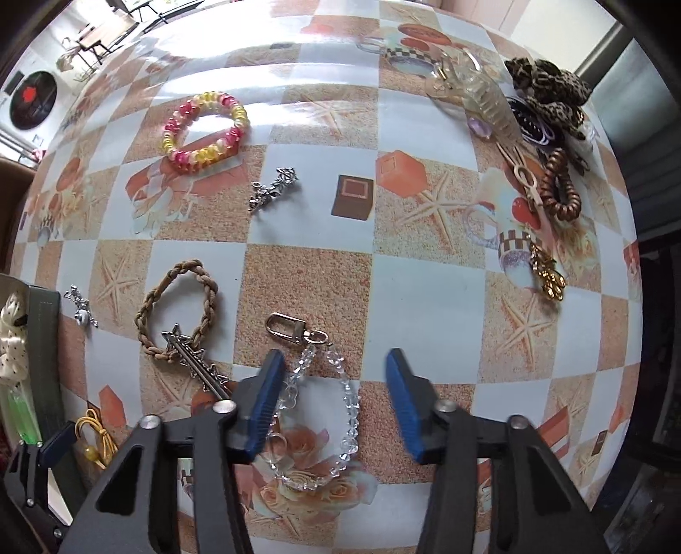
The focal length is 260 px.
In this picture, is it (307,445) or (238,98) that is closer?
(307,445)

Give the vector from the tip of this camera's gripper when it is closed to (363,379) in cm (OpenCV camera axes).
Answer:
(1.4, 0.7, -0.5)

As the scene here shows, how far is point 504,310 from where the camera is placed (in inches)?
5.02

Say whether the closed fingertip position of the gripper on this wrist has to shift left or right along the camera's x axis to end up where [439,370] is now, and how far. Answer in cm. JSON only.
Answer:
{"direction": "right", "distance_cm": 5.4}

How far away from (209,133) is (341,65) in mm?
113

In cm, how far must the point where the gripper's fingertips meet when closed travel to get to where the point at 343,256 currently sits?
5.4

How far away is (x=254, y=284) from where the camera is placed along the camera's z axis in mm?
130

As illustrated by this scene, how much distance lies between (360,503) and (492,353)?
11.6 cm

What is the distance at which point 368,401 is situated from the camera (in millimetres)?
123

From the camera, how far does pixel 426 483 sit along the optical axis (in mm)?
117

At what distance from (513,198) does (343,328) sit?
137 millimetres

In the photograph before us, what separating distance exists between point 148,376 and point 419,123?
23.4cm

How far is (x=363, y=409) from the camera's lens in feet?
0.404

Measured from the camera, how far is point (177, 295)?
0.129 metres

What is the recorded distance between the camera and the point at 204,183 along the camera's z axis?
136mm

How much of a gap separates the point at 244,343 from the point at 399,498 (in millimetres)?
129

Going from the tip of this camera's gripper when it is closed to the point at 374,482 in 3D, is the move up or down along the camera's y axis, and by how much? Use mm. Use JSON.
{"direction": "down", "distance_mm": 71}

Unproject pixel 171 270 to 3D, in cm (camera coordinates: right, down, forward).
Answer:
(-8.8, -1.1, 12.3)

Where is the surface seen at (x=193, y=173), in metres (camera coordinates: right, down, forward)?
(-0.089, -0.075, 0.137)

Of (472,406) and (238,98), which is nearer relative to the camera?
(472,406)

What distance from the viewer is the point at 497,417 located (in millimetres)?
121

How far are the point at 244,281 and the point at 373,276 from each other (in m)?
0.066

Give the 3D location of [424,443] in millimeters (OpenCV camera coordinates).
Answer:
(27, 44, 64)

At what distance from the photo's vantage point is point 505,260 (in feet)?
0.428
